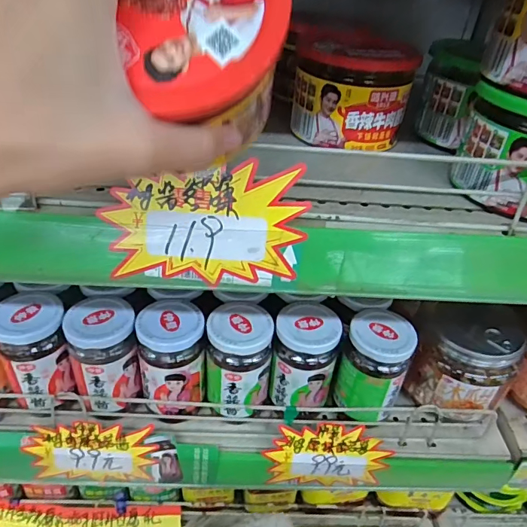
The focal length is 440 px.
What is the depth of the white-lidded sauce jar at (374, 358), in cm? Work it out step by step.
Edge pixels: (391, 311), (354, 420)
True span: about 11.1 cm
Span in pixels = sqrt((391 - 354)^2 + (420 - 311)^2) = 115 px
Depth = focal length * true span / span in pixels = 440 * 11.1 / 115 = 42.5 cm
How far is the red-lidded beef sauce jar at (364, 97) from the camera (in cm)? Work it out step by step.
Edge pixels: (293, 87), (412, 87)
True span: about 10.4 cm
Span in pixels = 412 - 293 = 119 px
Depth = focal length * true span / span in pixels = 440 * 10.4 / 119 = 38.5 cm
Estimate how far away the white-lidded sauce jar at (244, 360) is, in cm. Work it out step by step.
Edge pixels: (238, 302), (238, 419)
True span: about 11.2 cm
Span in pixels = 419 - 302 = 117 px
Depth = focal length * true span / span in pixels = 440 * 11.2 / 117 = 42.1 cm
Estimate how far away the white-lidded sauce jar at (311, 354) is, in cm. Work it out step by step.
Edge pixels: (311, 302), (301, 407)
True span: about 10.3 cm
Span in pixels = sqrt((311 - 301)^2 + (407 - 302)^2) = 105 px
Depth = focal length * true span / span in pixels = 440 * 10.3 / 105 = 43.2 cm
